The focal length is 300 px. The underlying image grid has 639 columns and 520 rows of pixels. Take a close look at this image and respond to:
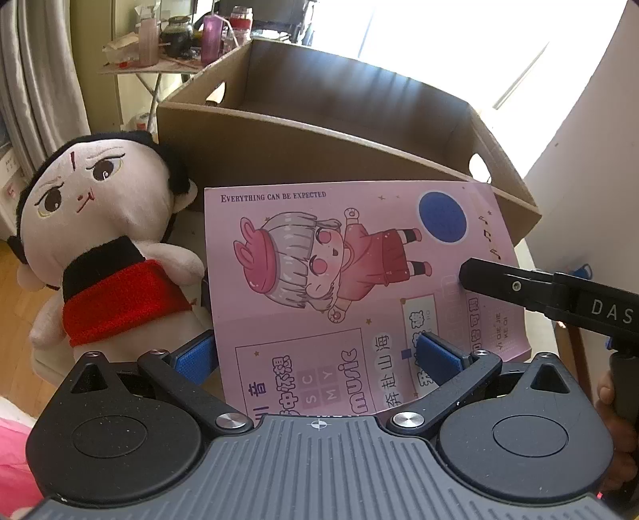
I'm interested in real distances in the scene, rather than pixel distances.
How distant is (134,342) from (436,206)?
0.650 feet

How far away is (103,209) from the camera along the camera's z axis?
15.0 centimetres

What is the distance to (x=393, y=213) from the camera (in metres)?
0.158

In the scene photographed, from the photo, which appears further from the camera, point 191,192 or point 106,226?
point 191,192

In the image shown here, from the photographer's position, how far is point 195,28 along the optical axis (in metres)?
0.685

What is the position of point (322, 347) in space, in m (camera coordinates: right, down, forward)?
(0.001, 0.037, 0.133)

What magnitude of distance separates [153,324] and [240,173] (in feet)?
0.463

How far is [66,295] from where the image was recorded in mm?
136

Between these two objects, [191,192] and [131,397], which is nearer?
[131,397]

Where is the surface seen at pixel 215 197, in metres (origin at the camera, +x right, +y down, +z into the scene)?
(-0.052, -0.033, 0.140)

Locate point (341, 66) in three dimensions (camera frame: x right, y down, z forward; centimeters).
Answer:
(3.2, -29.8, 38.0)

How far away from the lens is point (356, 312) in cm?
14.1

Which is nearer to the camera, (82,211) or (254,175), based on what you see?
(82,211)

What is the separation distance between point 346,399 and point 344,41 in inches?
99.81

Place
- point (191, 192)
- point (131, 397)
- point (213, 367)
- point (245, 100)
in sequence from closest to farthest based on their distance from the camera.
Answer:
1. point (131, 397)
2. point (213, 367)
3. point (191, 192)
4. point (245, 100)

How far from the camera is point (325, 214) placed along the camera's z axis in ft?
0.493

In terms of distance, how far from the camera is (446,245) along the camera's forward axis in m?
0.160

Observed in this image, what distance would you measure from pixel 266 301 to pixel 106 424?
0.298ft

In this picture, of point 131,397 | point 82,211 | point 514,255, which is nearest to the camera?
point 131,397

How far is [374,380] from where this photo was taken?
134mm

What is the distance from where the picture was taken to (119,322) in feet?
0.467

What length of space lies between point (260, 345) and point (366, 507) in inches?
3.81

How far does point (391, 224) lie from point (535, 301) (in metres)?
0.084
